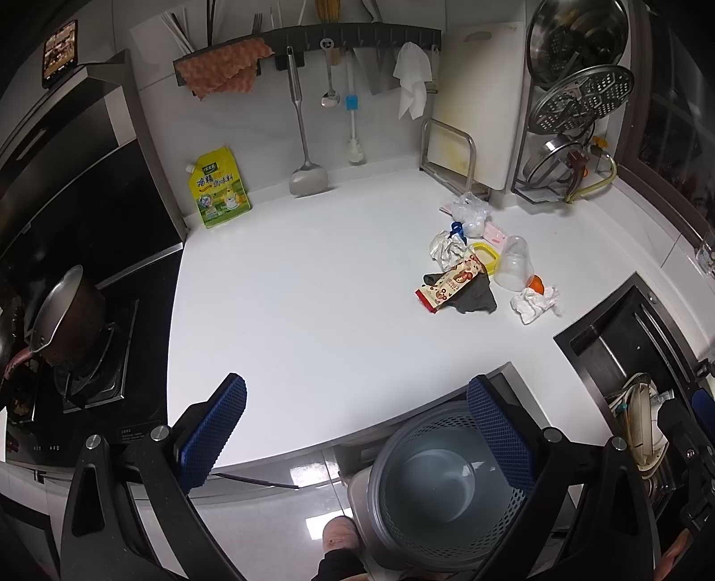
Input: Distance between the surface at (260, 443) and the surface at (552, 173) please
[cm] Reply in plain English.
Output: About 79.3 centimetres, straight-line.
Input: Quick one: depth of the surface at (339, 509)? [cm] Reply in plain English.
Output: The camera is 80.1 centimetres from the surface at (339, 509).
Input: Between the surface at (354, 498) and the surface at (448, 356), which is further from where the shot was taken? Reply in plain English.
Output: The surface at (354, 498) is the farther one.
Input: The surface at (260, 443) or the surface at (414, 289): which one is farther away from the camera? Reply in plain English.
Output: The surface at (414, 289), by depth.
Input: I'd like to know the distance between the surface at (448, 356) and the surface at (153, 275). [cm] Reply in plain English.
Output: My estimate is 62.4 centimetres.
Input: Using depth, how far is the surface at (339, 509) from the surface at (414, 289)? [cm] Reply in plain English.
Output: ~89.8 centimetres
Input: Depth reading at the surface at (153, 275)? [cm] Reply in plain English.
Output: Roughly 49.9 centimetres.
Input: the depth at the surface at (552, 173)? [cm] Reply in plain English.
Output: Its depth is about 49.3 centimetres.
